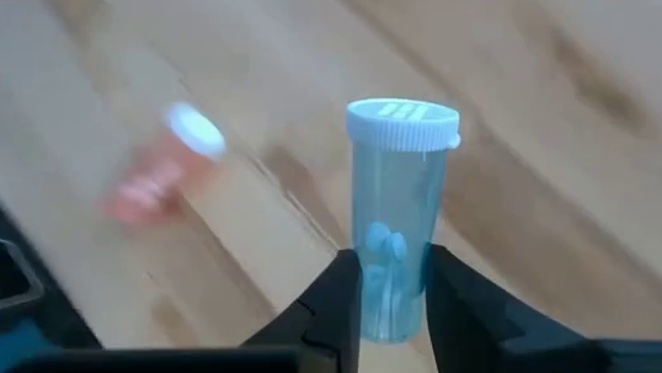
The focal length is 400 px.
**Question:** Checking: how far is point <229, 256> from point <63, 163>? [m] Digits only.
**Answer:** 0.117

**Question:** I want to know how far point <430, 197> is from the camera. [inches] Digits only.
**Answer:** 3.7

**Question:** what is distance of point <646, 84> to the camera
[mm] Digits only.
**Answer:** 147

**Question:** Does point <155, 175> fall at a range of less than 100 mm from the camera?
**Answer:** Nope

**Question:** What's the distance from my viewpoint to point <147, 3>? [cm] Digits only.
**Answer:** 21.9

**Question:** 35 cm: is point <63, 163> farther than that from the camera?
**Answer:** Nope

